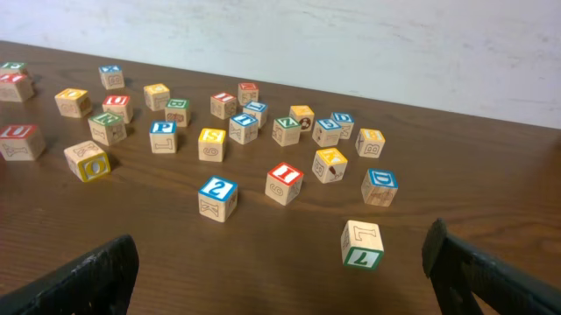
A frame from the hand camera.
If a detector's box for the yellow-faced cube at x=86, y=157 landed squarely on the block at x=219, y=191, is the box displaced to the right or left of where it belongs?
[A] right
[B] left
[A]
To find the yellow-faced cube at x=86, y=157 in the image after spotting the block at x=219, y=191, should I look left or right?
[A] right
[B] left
[B]
